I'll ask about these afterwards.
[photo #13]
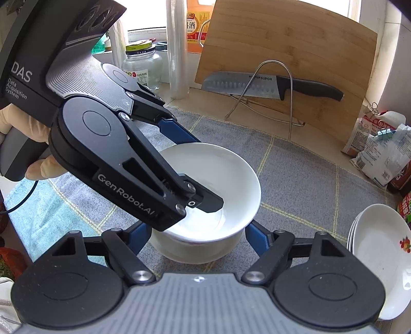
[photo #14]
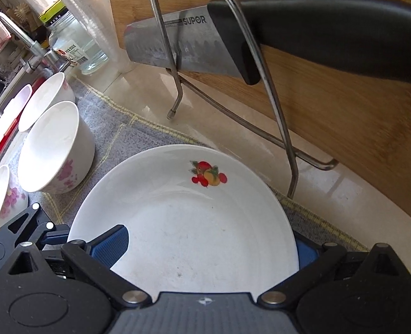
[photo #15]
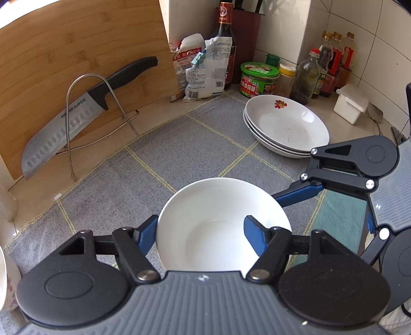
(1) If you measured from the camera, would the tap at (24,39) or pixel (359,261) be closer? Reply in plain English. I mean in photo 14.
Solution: Pixel (359,261) is the nearer one.
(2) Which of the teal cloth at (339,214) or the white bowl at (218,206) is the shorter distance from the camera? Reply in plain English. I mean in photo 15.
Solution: Going with the white bowl.
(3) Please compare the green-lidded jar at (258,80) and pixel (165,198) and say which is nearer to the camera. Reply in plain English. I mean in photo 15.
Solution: Pretty sure it's pixel (165,198).
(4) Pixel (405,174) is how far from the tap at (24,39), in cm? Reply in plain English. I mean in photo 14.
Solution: That's roughly 80.1 centimetres.
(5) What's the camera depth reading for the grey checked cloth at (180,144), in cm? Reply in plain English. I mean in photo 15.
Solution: 33.5 centimetres, roughly.
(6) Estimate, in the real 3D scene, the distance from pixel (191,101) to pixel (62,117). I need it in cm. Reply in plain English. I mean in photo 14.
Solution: About 15.3 centimetres, straight-line.
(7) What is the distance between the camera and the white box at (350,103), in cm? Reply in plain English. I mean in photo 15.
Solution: I'd estimate 42.0 centimetres.
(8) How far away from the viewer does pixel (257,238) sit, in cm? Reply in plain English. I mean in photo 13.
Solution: Maybe 11.1 centimetres.
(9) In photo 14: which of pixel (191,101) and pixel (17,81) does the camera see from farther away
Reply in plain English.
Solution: Pixel (17,81) is further.
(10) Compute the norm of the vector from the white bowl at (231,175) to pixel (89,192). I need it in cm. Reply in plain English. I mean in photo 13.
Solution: roughly 22.5 centimetres
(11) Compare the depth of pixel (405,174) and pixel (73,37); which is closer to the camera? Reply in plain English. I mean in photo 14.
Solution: Pixel (405,174) sits closer.
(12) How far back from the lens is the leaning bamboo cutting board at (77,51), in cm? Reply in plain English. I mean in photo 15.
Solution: 20.5 centimetres from the camera.
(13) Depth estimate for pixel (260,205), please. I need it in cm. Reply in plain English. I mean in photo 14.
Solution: It's 13.9 centimetres away.
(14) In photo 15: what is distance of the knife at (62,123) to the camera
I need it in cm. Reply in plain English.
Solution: Looks like 22.6 centimetres.
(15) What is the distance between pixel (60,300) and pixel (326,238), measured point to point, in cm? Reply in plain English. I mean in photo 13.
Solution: Around 11.2 centimetres, point to point.
